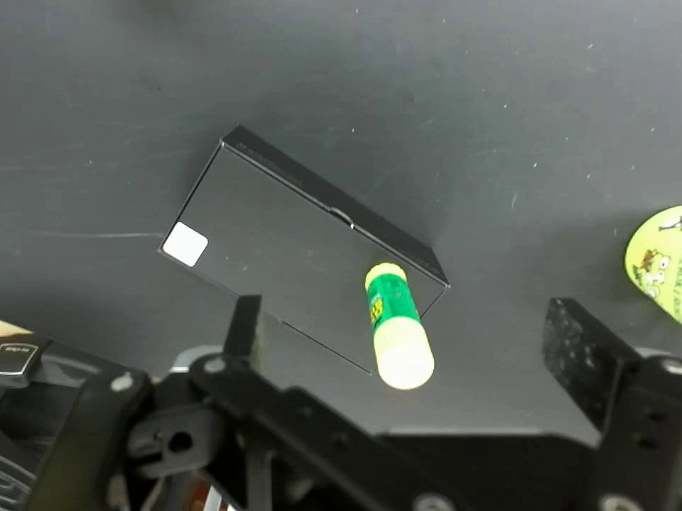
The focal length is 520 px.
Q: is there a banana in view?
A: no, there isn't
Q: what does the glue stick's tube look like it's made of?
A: plastic
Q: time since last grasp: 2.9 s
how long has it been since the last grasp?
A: it's been 2.9 seconds since the last grasp.
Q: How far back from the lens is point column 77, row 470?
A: Estimated at 3.2 inches.
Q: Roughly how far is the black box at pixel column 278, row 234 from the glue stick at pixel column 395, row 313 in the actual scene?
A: That's roughly 4.4 inches.
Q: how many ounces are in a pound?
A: there are 16 ounces in a pound.
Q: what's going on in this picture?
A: a robot gripper is over a dark surface with a green and yellow glue stick, a flat black box and part of a yellow-green object with cartoon drawings at the right edge.
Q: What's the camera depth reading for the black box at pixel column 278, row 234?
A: 14.8 inches, roughly.
